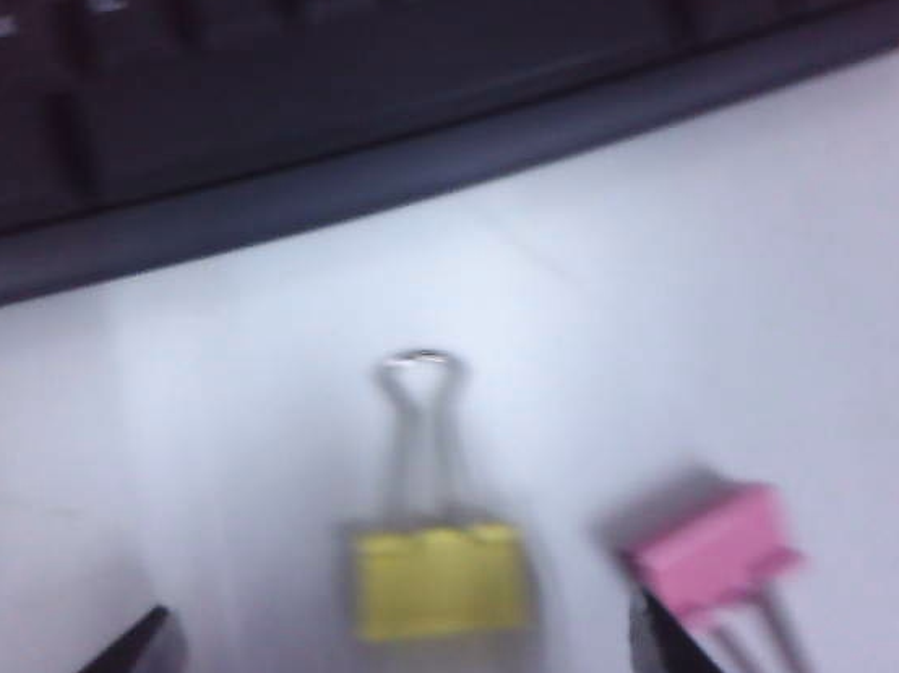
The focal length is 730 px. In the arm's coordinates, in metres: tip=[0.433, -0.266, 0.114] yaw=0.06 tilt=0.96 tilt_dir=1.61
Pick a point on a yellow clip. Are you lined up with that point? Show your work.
Yellow clip: at (437, 581)
Going straight down, the gripper lands at: (408, 628)
Gap right in the picture ≈ 0.003 m
Gap up in the picture ≈ 0.007 m
Picture right, in the arm's axes = (cos(yaw), sin(yaw)) = (cos(0.06), sin(0.06)) = (0.998, 0.060)
Picture up, in the arm's axes = (-sin(yaw), cos(yaw)) = (-0.060, 0.998)
Move = gap right · picture right + gap up · picture up = 0.003 · (0.998, 0.060) + 0.007 · (-0.060, 0.998) = (0.003, 0.007) m
Goal = tip + move = (0.433, -0.266) + (0.003, 0.007) = (0.436, -0.259) m
Length of the move = √(0.003² + 0.007²) = 0.008 m
Lined up (within 0.02 m)? 0.008 < 0.02, so yes
